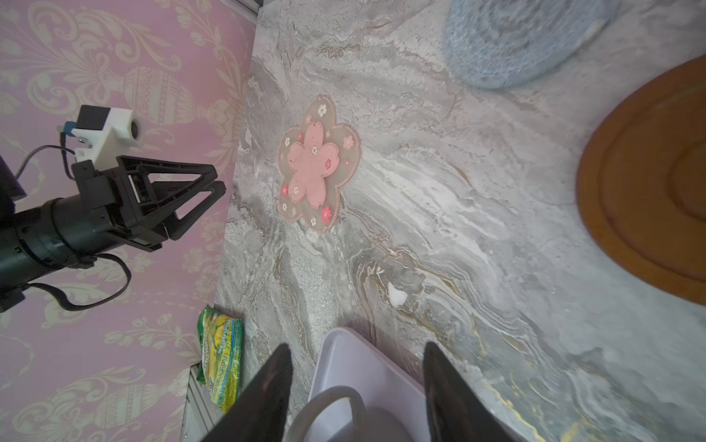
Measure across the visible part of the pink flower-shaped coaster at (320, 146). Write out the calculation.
Actual size ≈ 14.1 cm
Edges: (292, 221), (334, 112)
Size in the image = √((334 − 292)² + (221 − 112)²) = 117 px
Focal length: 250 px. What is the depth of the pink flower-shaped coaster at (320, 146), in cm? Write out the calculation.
Distance = focal length × actual size ÷ size in the image = 250 × 14.1 ÷ 117 = 30.1 cm
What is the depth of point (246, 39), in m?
0.485
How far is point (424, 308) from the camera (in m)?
0.208
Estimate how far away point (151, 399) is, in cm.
52.4
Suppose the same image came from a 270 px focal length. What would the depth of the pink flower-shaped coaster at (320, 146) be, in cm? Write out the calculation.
Distance = focal length × actual size ÷ size in the image = 270 × 14.1 ÷ 117 = 32.5 cm
